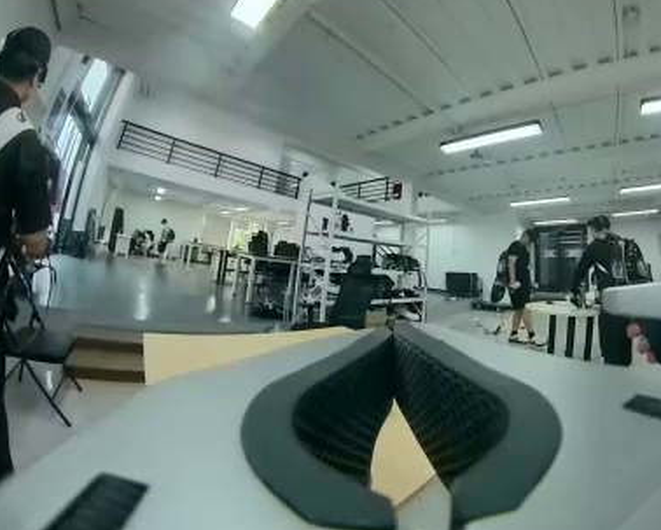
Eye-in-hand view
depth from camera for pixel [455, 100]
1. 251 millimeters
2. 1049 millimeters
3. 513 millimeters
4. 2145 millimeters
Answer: 4
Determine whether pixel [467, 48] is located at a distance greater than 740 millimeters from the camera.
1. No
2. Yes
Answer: 2
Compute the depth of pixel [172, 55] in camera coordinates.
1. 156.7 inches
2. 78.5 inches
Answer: 2
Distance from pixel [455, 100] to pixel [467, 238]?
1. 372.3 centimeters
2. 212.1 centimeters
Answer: 1
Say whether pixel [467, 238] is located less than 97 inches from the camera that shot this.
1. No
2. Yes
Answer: 1
